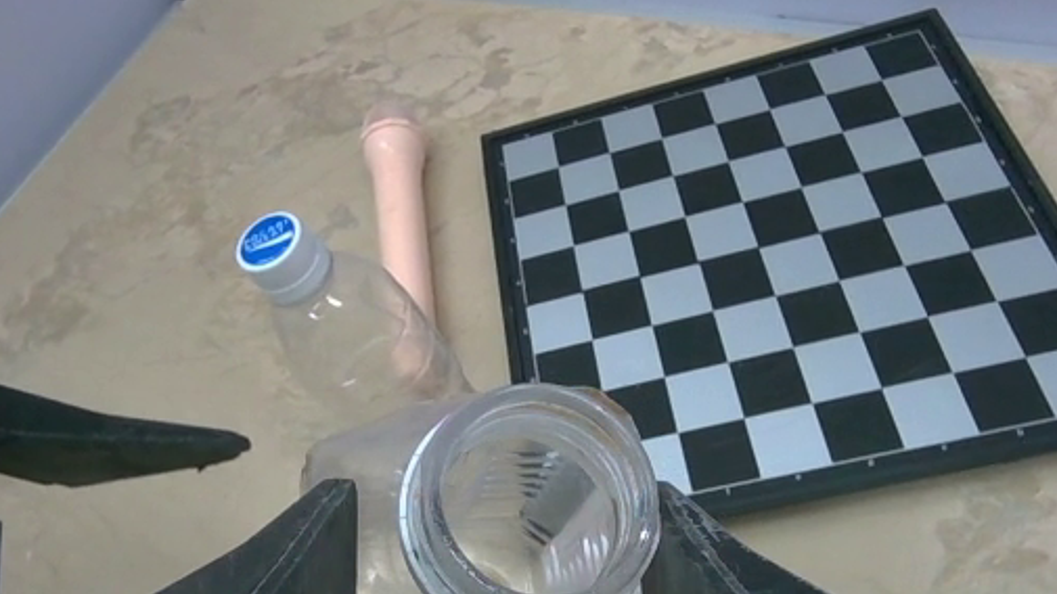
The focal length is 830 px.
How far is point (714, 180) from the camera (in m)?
0.516
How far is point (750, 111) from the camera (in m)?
0.536
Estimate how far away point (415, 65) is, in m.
0.683
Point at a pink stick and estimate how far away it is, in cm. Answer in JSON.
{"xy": [392, 134], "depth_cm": 58.3}
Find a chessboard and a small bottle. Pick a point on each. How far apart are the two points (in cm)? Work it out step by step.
Chessboard: at (806, 254), depth ~ 47.4 cm
Small bottle: at (358, 341), depth ~ 35.0 cm
Offset in the image plane ~ 24.3 cm
Depth offset = 47.4 - 35.0 = 12.4 cm
Distance = sqrt(offset in the image plane**2 + depth offset**2) = sqrt(24.3**2 + 12.4**2) = 27.3 cm
